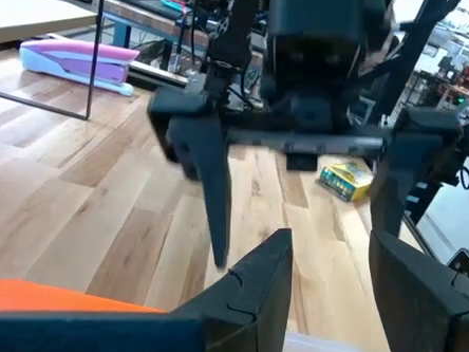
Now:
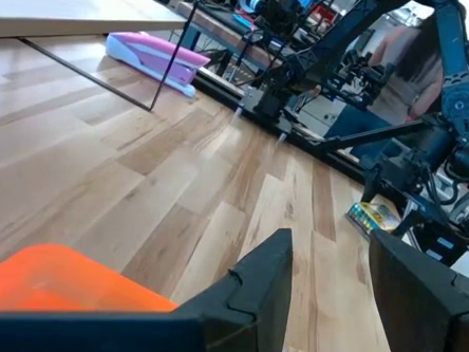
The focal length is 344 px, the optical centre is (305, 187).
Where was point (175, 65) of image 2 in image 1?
[101, 64]
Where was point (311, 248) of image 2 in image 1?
[283, 219]
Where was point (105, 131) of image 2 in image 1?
[39, 151]
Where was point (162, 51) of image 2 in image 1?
[85, 53]
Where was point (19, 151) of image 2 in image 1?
out of view
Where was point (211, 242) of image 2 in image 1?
[179, 237]
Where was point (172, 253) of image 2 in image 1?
[138, 257]
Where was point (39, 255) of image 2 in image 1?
out of view
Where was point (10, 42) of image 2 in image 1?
out of view
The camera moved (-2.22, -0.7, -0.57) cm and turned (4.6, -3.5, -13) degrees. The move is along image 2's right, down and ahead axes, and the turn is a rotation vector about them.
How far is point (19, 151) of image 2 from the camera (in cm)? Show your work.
Match in image 1: out of view, so can't triangulate
Estimated depth ≈ 32.5 cm
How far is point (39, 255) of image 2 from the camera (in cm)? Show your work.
Match in image 1: out of view, so can't triangulate
Estimated depth ≈ 22.2 cm
